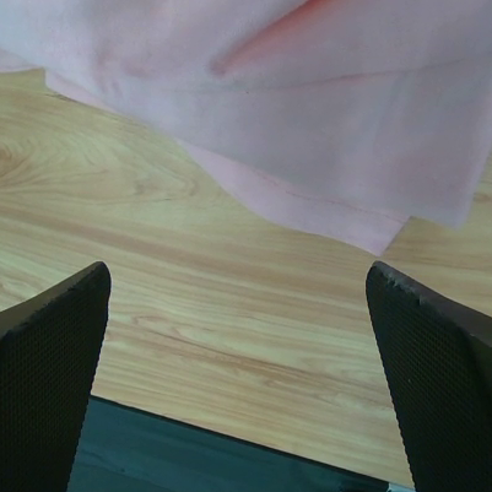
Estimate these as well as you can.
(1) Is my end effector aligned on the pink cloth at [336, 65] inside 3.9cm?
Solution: No
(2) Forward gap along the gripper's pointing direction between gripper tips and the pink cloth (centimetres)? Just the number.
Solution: 4.2
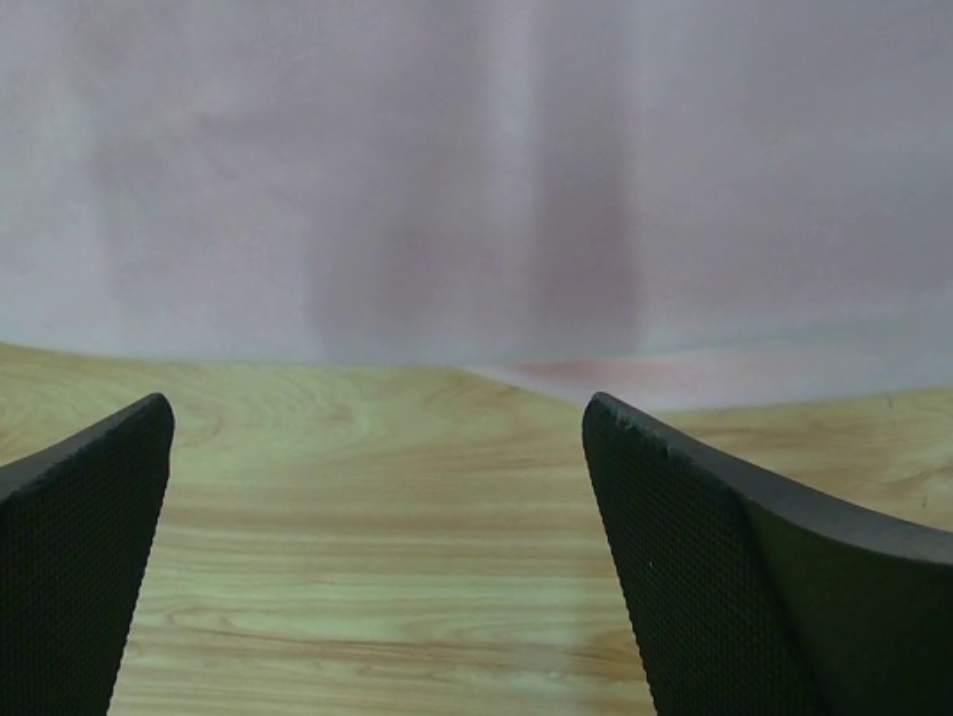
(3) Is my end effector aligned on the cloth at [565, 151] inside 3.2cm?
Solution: No
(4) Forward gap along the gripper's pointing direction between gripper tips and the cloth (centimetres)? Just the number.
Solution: 9.9
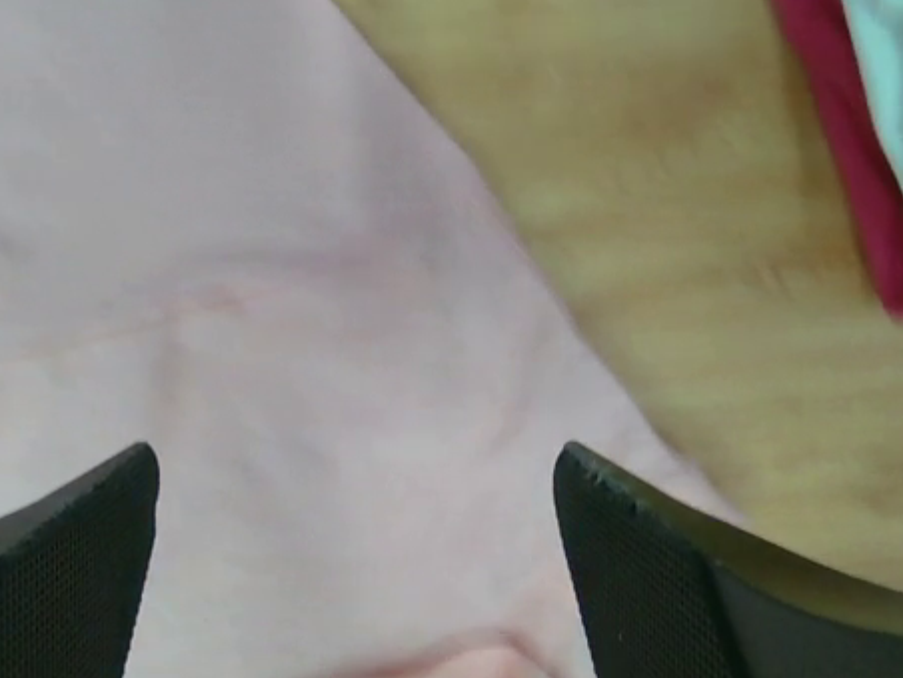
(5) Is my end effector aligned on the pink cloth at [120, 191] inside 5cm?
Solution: No
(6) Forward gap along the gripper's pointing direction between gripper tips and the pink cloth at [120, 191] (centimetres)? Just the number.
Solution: 12.5
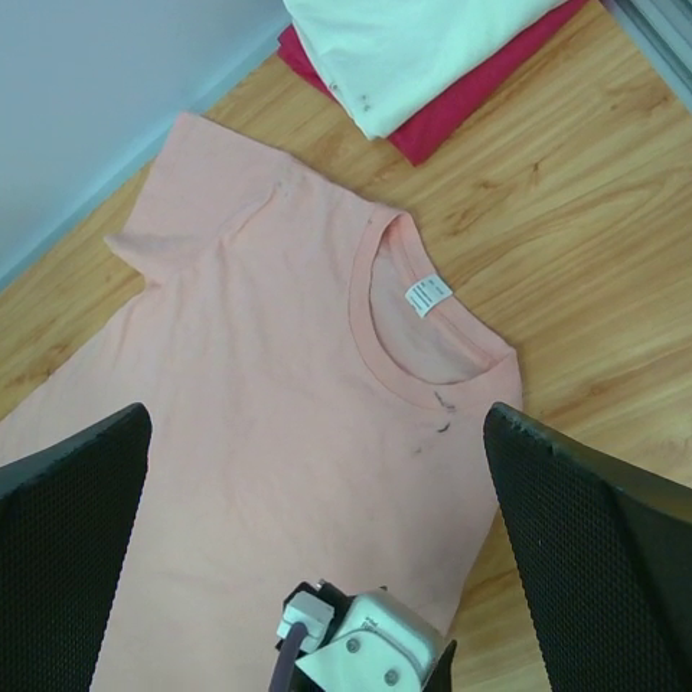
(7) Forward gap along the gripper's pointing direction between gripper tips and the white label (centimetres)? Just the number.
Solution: 24.4
